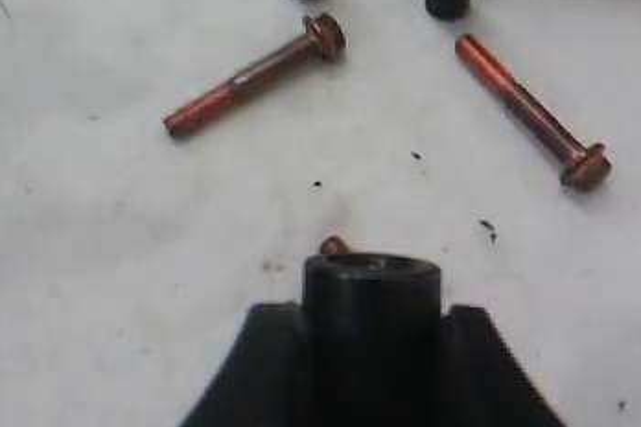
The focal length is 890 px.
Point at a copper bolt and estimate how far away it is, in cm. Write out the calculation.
Pixel: (321, 43)
Edges: (164, 120), (340, 27)
Span in pixels = sqrt((340 - 164)^2 + (120 - 27)^2) = 199 px
True span: about 6.8 cm
Distance from the camera = focal length * true span / span in pixels = 890 * 6.8 / 199 = 30.4 cm
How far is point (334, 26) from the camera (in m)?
0.313
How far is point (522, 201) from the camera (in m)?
0.309
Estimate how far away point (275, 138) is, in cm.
31.0
